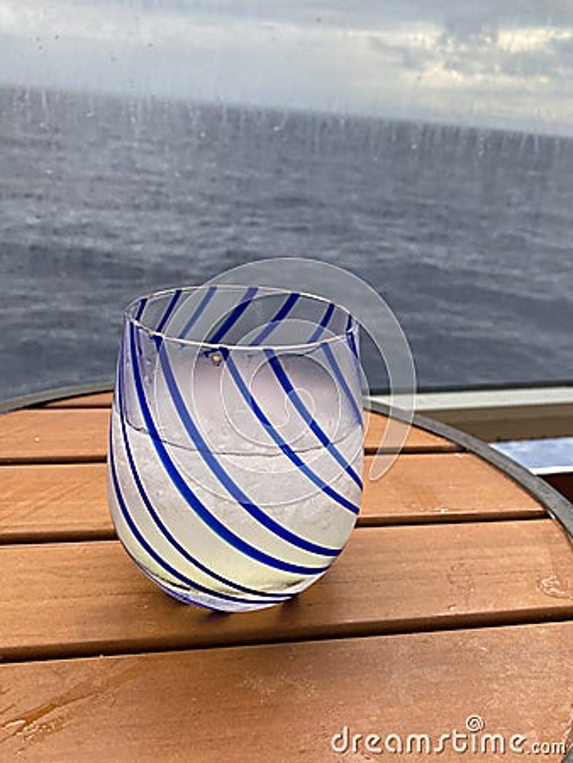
- please estimate depth for the drinking glass
Reply in plain English.
- The drinking glass lies at roughly 47.8 cm from the camera.
- Before I do anything, I need to know how wide the drinking glass is. Reply in plain English.
- The drinking glass has a width of 8.8 cm.
